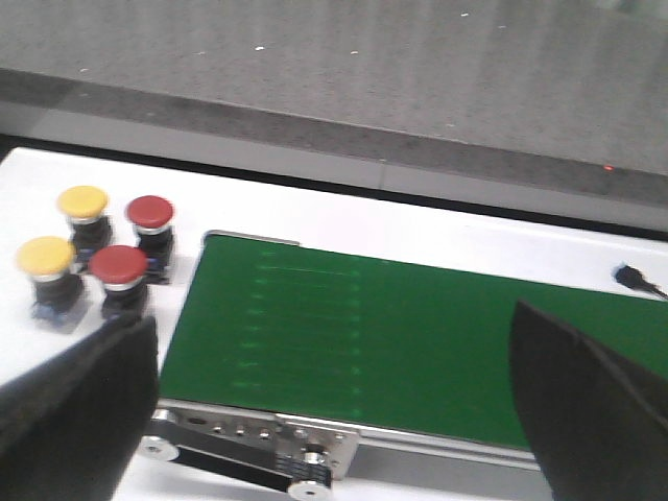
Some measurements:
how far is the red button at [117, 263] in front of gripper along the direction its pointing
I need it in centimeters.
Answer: 25.2 centimeters
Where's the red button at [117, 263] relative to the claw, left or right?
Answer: left
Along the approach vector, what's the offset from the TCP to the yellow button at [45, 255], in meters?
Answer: 0.252 meters
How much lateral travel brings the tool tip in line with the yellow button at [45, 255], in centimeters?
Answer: 20.6 centimeters to the left
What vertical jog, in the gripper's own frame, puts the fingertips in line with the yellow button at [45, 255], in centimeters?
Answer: 7.8 centimeters down
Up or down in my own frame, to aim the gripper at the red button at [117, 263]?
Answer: down
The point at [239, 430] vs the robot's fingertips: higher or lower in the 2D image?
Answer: lower
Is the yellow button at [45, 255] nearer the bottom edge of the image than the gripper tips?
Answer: no
